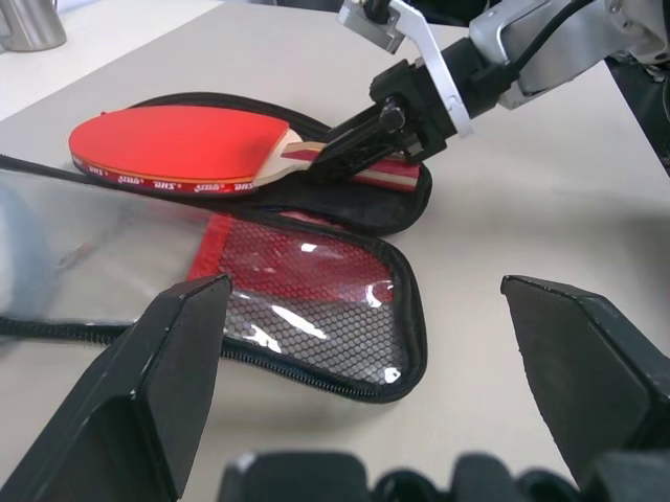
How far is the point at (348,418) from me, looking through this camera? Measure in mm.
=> 198 millimeters from the camera.
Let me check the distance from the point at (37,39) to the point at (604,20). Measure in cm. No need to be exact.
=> It comes to 74 centimeters.
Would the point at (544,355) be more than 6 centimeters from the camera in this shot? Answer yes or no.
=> yes
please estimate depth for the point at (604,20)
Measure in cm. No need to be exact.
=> It's about 23 centimeters away.
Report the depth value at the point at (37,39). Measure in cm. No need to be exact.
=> Maybe 61 centimeters.
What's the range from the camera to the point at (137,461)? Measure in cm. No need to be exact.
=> I'd say 6 centimeters.
